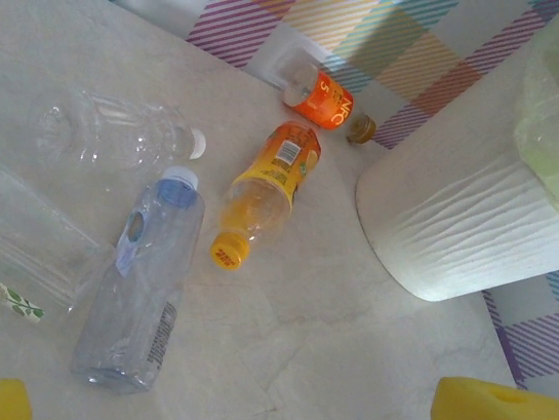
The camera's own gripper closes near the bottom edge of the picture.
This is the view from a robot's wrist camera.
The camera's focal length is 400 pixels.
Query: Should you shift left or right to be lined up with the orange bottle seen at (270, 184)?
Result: right
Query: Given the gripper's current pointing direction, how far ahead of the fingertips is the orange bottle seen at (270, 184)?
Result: 28.6 cm
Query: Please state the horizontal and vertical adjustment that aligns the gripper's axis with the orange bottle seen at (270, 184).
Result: right: 3.9 cm, down: 3.7 cm
